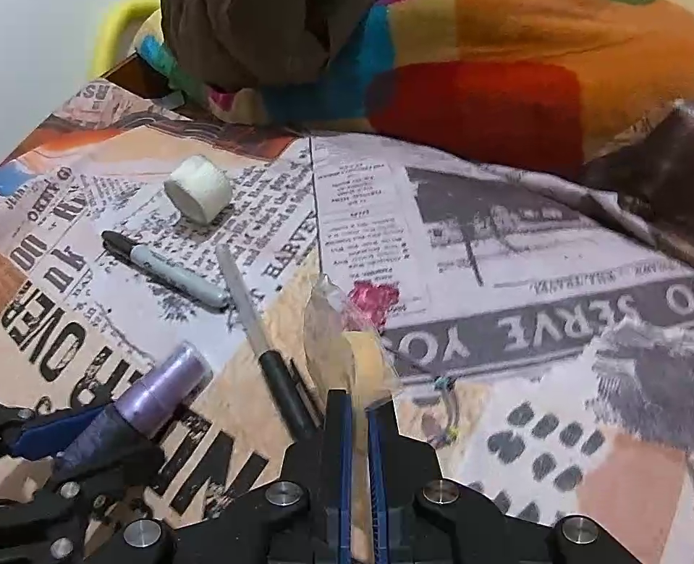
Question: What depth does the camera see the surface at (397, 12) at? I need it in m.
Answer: Approximately 0.293 meters

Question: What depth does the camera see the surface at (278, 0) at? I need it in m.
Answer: Approximately 0.246 meters

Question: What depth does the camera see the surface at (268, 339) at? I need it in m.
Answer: Approximately 0.199 meters

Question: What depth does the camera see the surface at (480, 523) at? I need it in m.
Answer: Approximately 0.067 meters

